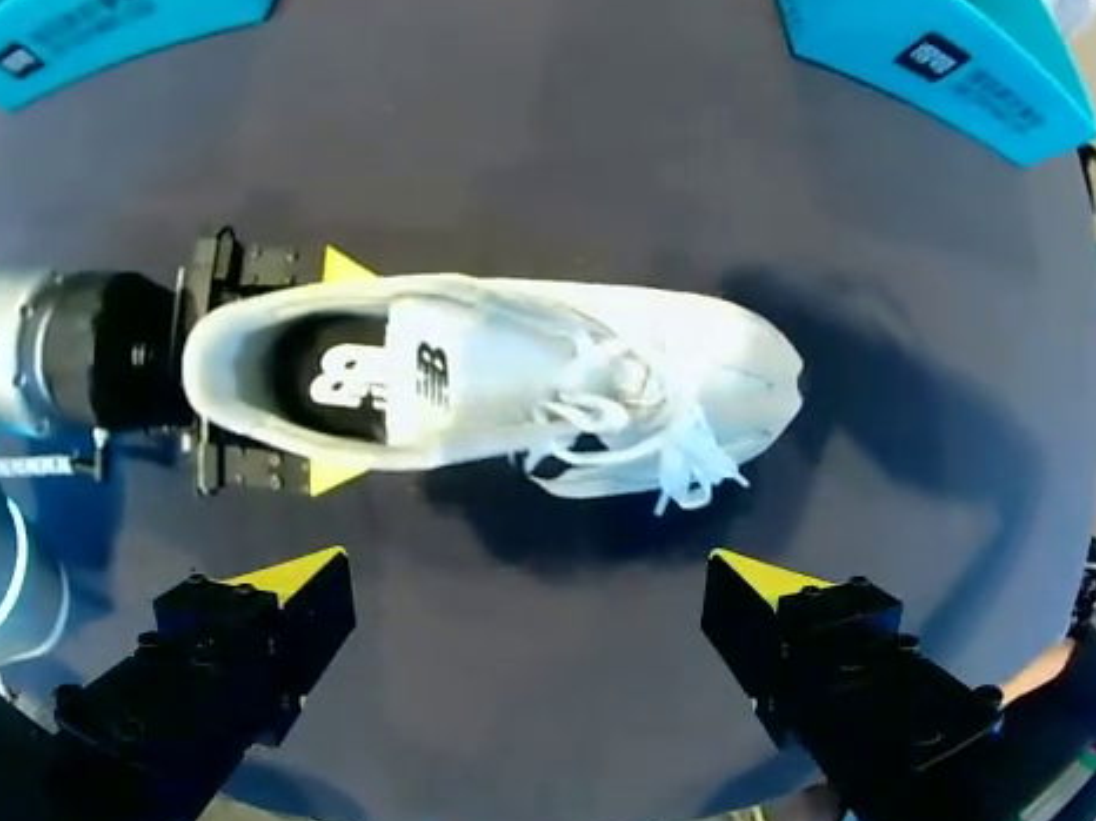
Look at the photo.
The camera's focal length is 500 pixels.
> Which is wider when you consider the real objects, the white tongue or the shoe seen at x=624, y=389?
the shoe
> The shoe stays where it is. Does the black insole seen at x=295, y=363 need to be moved left or right to reach it?
right
> The black insole stays where it is. Does the white tongue need to be moved left or right to reach it?
left
